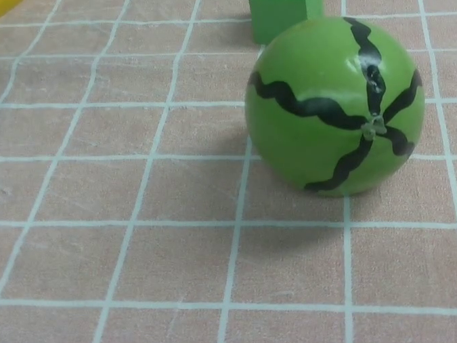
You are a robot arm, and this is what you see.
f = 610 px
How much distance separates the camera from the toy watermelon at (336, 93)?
22.5 centimetres

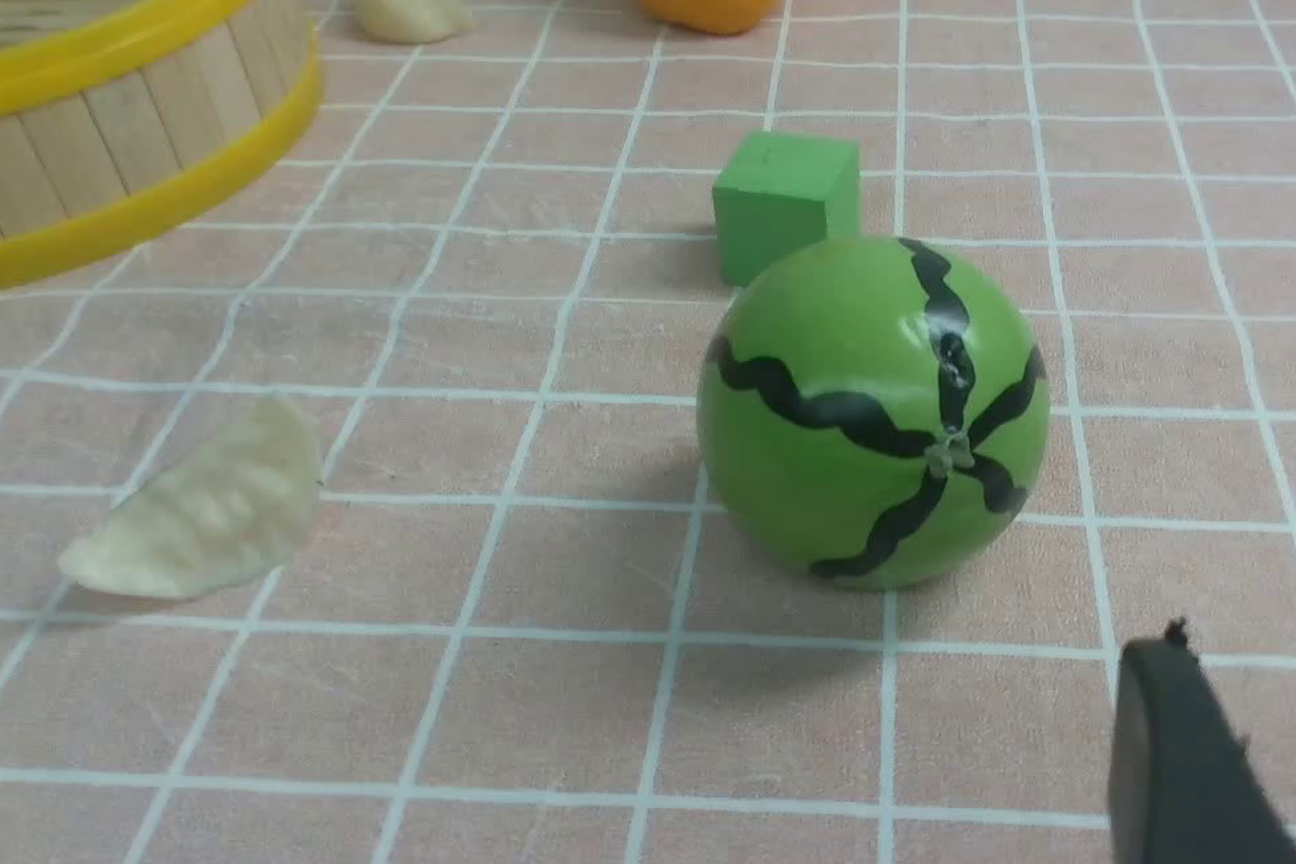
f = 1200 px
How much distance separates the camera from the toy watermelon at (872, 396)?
22.4 centimetres

